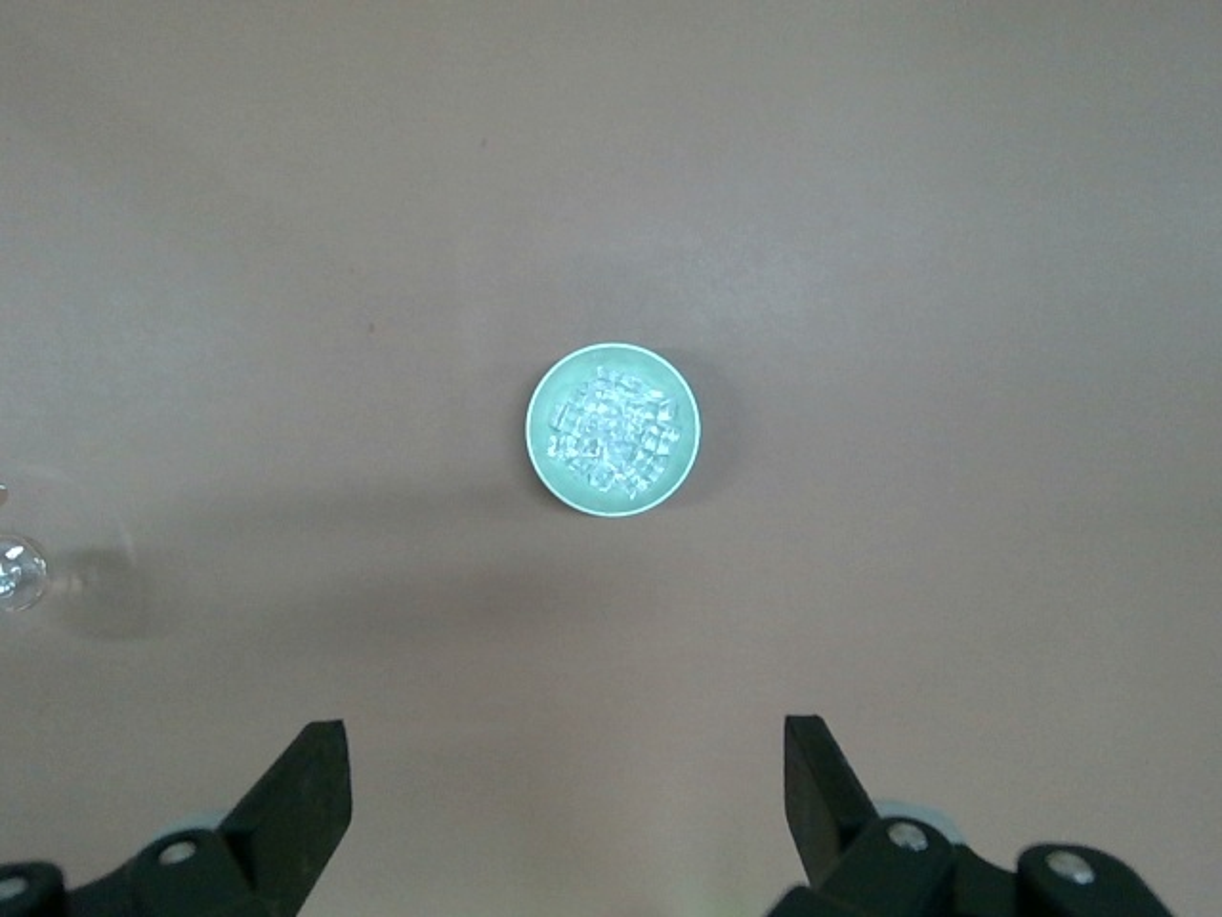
The breadth of the bowl located at (631, 362) is about 135 mm.
